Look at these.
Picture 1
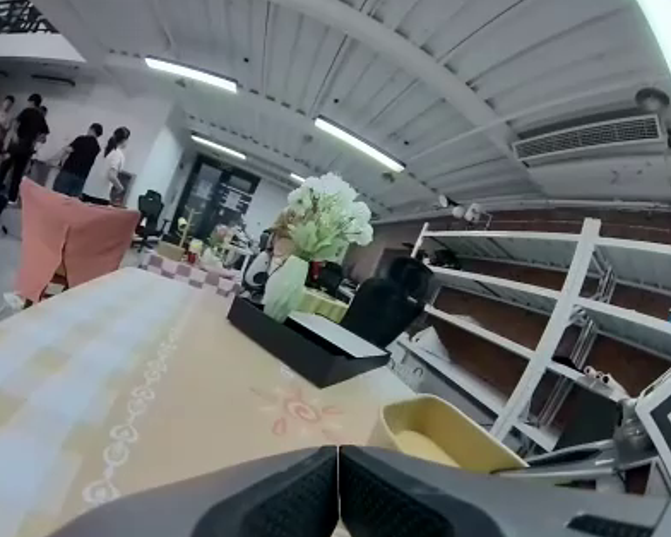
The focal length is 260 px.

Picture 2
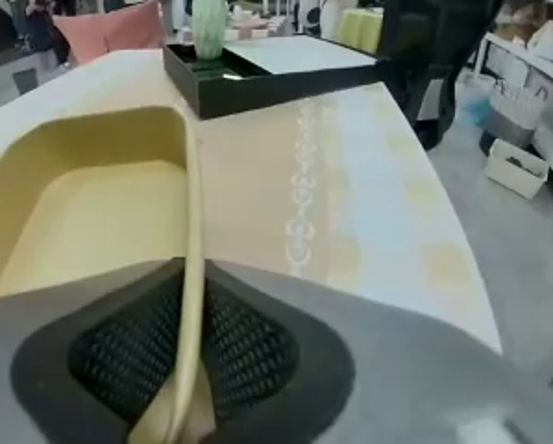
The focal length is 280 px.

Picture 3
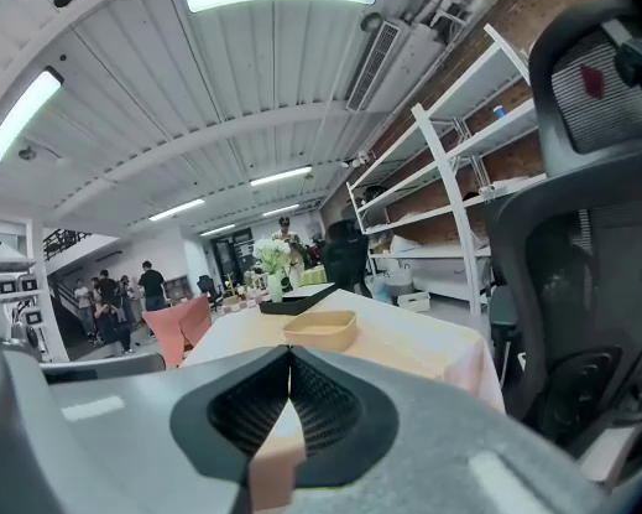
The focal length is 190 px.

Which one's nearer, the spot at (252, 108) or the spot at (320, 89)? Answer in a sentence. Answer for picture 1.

Of the spot at (252, 108) and the spot at (320, 89), the one in front from the camera's view is the spot at (320, 89).

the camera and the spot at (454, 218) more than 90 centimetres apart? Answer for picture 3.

Yep

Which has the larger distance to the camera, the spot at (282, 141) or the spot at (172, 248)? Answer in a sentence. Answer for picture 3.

In terms of distance to the camera, between the spot at (282, 141) and the spot at (172, 248) the larger belongs to the spot at (172, 248).

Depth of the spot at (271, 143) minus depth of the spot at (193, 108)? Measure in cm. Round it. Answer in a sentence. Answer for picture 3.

The spot at (271, 143) is more remote from the camera than the spot at (193, 108) by 130 centimetres.

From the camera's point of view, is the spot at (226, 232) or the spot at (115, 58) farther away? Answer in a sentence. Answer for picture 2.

When the spot at (115, 58) and the spot at (226, 232) are compared by camera distance, the farther is the spot at (115, 58).

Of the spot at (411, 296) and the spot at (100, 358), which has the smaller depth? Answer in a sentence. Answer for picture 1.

Depth-wise, of the spot at (411, 296) and the spot at (100, 358), the nearer is the spot at (100, 358).

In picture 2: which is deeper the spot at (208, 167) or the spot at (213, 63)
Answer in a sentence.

Of the spot at (208, 167) and the spot at (213, 63), the more distant from the viewpoint is the spot at (213, 63).

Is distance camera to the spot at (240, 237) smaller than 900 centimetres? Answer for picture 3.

Yep

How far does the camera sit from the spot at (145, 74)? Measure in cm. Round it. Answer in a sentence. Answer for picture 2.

Seen from the camera, the spot at (145, 74) lies at a depth of 39 centimetres.

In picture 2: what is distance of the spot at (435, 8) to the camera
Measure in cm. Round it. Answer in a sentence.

The spot at (435, 8) is at a depth of 64 centimetres.

